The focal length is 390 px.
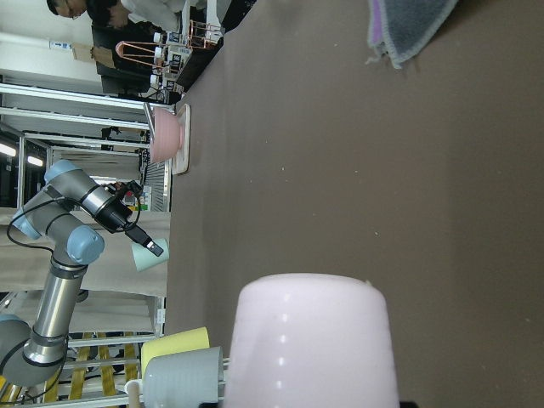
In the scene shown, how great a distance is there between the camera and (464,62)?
0.810 ft

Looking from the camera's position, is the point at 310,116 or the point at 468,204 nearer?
the point at 468,204

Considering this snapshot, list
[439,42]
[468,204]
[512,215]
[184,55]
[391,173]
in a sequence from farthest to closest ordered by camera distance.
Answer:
[184,55] > [391,173] > [439,42] > [468,204] > [512,215]

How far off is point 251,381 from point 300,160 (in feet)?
1.207

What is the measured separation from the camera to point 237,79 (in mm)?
744

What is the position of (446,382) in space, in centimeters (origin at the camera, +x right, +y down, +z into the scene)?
(11.0, 11.4, 24.9)

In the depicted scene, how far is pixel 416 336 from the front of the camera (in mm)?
276

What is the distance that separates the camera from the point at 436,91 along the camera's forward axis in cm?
26.8

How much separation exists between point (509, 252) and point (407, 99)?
0.136m

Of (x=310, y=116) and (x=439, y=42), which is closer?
(x=439, y=42)

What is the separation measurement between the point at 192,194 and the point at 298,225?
742 mm

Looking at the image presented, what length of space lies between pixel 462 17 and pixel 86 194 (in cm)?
74.9

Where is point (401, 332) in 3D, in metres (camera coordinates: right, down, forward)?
(0.095, 0.096, 0.291)

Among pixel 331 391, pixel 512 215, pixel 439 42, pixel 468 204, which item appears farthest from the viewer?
pixel 439 42

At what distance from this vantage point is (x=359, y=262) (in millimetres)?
345

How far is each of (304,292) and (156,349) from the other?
43.4 centimetres

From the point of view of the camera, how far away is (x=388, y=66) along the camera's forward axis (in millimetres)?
318

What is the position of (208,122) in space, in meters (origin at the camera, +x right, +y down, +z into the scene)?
(-0.159, -0.198, 0.973)

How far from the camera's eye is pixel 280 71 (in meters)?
0.537

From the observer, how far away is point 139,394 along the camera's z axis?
0.509m

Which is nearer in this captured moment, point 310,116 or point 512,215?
point 512,215

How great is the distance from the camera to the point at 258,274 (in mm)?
586

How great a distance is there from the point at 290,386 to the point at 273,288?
0.028m
